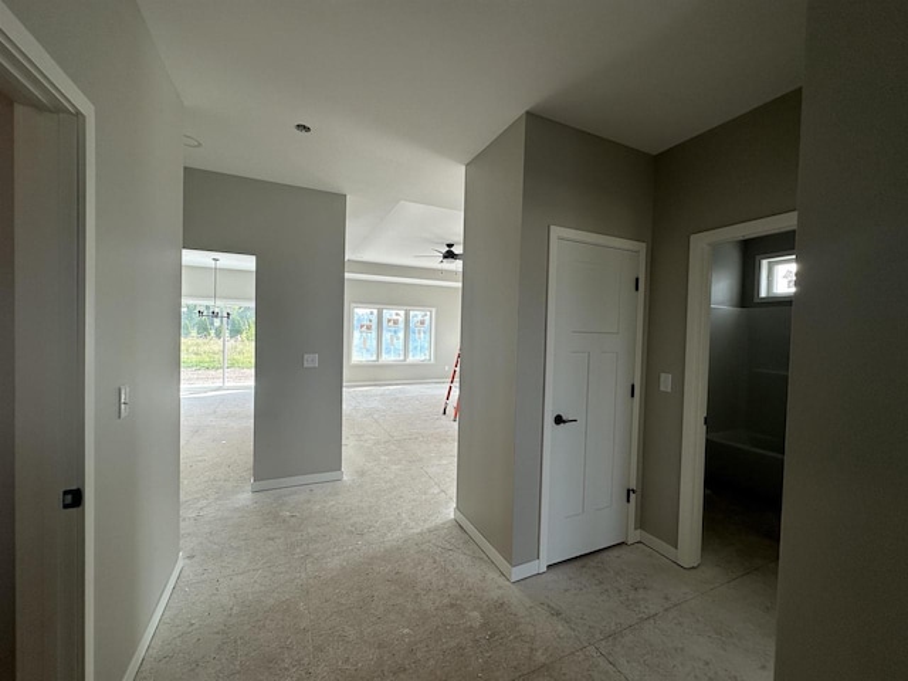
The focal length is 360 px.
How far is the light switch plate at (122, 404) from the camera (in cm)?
139.4
